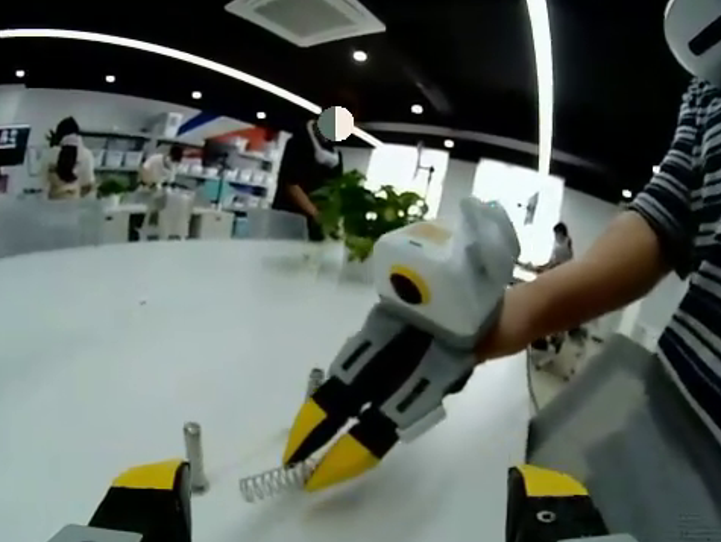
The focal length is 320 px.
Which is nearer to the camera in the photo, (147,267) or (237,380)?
(237,380)

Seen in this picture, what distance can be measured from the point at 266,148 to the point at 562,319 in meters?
5.704

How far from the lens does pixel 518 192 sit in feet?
14.087

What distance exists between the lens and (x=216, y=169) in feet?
12.897

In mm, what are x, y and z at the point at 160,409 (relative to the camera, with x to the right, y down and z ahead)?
(-186, 120, 233)

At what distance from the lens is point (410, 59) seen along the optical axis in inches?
120.44

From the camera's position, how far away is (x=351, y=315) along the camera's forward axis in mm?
625

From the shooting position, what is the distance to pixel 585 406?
0.946ft

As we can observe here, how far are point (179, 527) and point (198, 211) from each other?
125.14 inches

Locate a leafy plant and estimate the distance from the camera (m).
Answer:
(369, 208), 0.927 m

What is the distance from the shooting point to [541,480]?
0.076 meters

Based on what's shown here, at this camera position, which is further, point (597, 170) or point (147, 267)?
point (597, 170)

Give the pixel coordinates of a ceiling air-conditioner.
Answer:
(304, 6)

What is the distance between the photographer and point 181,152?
12.629 ft

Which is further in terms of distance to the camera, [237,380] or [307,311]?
[307,311]

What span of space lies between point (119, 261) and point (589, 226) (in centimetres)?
511.1

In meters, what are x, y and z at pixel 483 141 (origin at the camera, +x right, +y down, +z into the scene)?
(1.833, -2.005, 4.347)

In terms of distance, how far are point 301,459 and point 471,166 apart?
5220 mm

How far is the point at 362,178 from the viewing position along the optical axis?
95.3 centimetres
